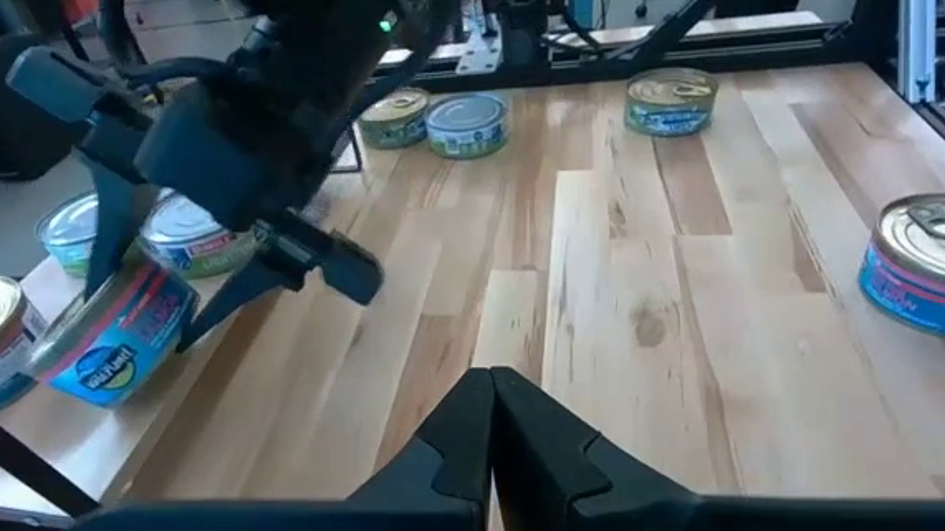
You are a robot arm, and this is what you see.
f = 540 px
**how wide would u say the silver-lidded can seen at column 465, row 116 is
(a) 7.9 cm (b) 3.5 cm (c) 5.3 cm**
a

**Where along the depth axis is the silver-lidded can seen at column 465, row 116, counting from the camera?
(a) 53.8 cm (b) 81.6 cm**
a

